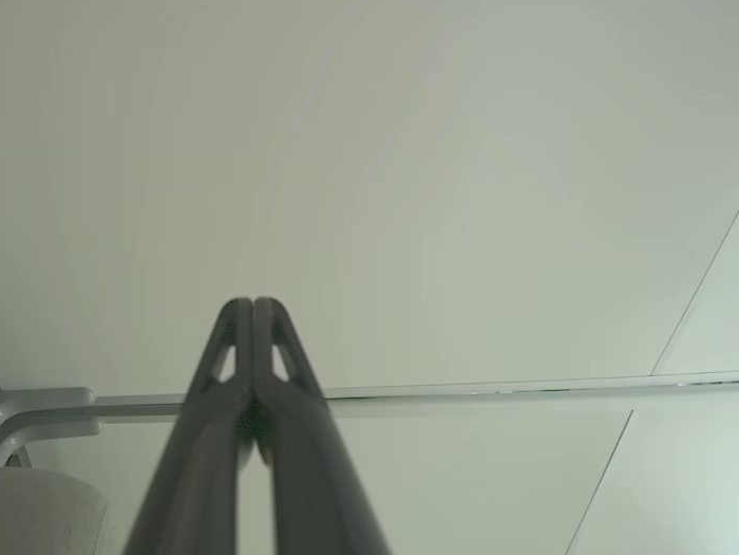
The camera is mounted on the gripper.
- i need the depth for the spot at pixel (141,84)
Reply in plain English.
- The range from the camera to the spot at pixel (141,84) is 0.582 m.
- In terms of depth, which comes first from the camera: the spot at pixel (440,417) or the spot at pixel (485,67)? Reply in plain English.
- Depth-wise, of the spot at pixel (440,417) and the spot at pixel (485,67), the nearer is the spot at pixel (485,67).
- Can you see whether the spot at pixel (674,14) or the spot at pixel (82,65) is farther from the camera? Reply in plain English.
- Between the spot at pixel (674,14) and the spot at pixel (82,65), the more distant from the lens is the spot at pixel (674,14).
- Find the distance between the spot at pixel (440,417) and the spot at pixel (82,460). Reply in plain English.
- The distance from the spot at pixel (440,417) to the spot at pixel (82,460) is 0.696 m.
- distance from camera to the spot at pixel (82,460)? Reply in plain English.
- In this image, the depth of the spot at pixel (82,460) is roughly 0.936 m.
